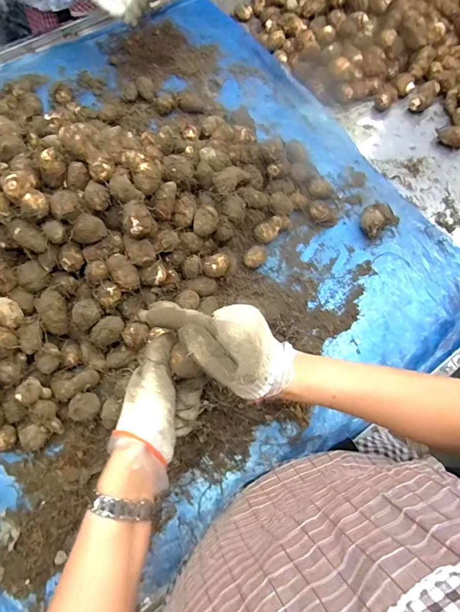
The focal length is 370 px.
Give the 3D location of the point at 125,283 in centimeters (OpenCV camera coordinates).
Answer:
(-15.1, -3.2, 52.6)

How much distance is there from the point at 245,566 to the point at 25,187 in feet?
1.577

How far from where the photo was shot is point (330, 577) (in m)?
0.230

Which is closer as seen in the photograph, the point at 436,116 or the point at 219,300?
the point at 219,300

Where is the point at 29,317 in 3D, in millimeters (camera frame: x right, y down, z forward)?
(-284, 16, 509)

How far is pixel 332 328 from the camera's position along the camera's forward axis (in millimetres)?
615

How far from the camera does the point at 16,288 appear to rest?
519 mm

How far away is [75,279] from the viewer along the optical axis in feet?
1.774

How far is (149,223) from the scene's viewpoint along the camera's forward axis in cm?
51.0

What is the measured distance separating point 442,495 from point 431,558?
2.11 inches

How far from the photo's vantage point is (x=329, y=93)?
798 millimetres

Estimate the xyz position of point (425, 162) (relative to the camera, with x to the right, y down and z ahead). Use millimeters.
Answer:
(384, -284, 752)

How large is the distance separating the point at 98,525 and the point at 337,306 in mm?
475

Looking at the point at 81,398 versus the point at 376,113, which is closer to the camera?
the point at 81,398

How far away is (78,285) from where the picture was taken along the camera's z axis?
545mm

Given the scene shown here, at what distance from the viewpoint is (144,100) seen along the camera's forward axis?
0.773 metres

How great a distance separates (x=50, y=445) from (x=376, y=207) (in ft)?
2.133

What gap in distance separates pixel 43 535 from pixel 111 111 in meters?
0.740

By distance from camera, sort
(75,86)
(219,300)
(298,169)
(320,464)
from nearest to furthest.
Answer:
(320,464), (219,300), (298,169), (75,86)

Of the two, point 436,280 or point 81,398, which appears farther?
point 436,280

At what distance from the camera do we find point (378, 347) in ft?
1.995

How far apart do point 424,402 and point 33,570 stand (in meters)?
0.511

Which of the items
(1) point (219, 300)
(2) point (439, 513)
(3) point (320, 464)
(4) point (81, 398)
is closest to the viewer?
(2) point (439, 513)
